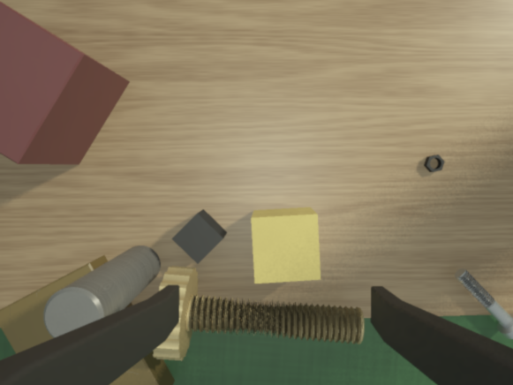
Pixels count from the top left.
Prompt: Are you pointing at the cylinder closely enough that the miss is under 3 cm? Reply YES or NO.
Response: NO

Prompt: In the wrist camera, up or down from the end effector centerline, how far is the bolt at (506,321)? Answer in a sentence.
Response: In the gripper's frame, the bolt at (506,321) sits relative to its pointing line, up or down, at 3.7 cm down.

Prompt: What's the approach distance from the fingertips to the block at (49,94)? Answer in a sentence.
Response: The remaining forward travel before the fingers are even with the block at (49,94) is 2.4 cm.

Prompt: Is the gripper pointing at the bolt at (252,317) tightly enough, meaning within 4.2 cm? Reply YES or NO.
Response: YES

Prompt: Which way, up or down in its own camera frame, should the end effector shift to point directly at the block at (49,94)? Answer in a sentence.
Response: In the camera picture, the jaws need to travel toward the block at (49,94) by going up.

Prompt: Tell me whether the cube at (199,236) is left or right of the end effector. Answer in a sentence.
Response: The side of the gripper that the cube at (199,236) is on is the left.

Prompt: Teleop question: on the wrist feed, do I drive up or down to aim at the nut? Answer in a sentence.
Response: As shown by the wrist cam, the gripper reaches the nut in aim by moving up.

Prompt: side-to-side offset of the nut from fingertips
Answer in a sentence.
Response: With respect to the gripper tips, the lateral displacement of the nut is 9.9 cm right.

